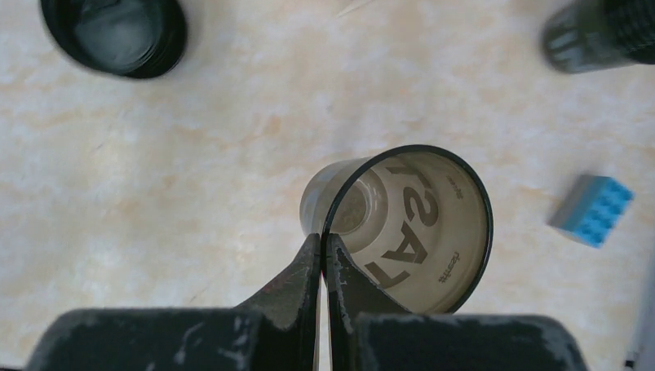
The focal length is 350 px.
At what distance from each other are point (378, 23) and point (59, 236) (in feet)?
1.220

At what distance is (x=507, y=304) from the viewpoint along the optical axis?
1.227ft

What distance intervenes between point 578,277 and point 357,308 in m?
0.412

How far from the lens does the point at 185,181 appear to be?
345mm

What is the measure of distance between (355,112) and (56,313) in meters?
0.355

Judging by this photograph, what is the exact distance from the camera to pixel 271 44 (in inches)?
13.30

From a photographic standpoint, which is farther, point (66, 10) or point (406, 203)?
point (66, 10)

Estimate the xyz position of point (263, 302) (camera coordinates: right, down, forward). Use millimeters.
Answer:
(-14, 26, 78)

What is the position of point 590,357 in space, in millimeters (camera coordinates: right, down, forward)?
(298, 195, 385)

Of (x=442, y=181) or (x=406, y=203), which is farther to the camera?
(x=406, y=203)

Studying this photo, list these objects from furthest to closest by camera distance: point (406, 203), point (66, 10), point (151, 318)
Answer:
point (66, 10), point (406, 203), point (151, 318)

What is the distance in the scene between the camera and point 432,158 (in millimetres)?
165

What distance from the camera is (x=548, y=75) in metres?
0.355

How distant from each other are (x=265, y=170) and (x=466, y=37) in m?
0.239

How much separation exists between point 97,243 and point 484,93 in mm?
412

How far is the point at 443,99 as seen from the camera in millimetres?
351

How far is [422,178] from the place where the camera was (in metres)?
0.184

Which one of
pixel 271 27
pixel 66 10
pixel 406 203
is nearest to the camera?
pixel 406 203

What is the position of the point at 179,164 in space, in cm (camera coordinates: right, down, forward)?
(-14.3, -2.0, 34.3)

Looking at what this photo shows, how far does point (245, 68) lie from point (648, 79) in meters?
0.416

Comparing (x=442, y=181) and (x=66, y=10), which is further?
(x=66, y=10)

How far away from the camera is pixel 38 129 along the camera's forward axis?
333 mm

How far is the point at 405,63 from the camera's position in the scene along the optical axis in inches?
13.63
